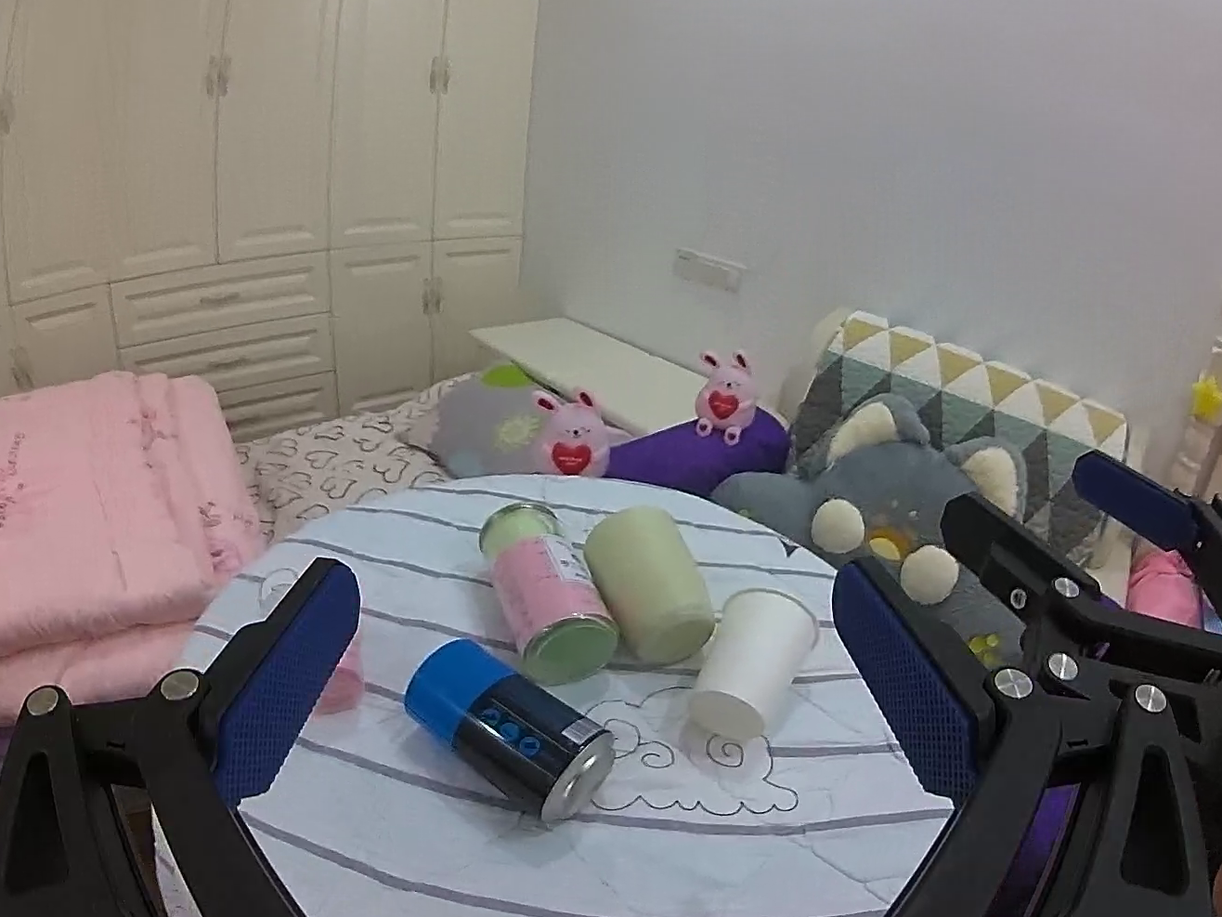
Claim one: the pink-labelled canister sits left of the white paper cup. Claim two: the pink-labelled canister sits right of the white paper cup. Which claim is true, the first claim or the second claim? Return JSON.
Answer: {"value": "the first claim"}
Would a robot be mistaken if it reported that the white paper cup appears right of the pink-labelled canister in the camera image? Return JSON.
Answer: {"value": "no"}
